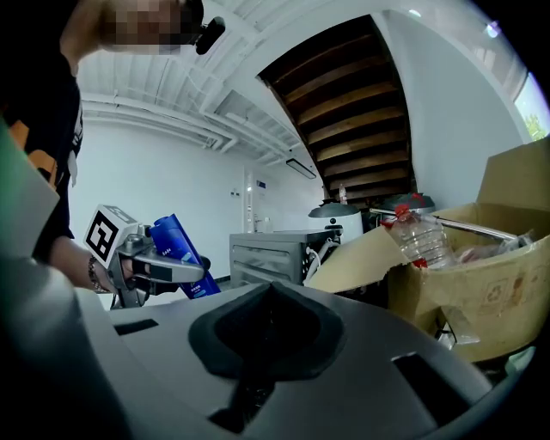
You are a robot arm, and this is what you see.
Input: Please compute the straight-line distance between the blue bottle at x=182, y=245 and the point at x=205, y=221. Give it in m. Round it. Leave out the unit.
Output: 1.9
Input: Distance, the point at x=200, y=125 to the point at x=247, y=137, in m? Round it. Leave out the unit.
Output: 0.9
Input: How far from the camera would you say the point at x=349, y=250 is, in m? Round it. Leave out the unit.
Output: 0.5
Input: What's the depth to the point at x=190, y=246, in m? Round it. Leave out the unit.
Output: 0.2
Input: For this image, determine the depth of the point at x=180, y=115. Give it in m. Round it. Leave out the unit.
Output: 1.1
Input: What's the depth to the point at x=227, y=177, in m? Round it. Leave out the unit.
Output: 2.2
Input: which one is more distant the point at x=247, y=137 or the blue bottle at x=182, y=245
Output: point at x=247, y=137
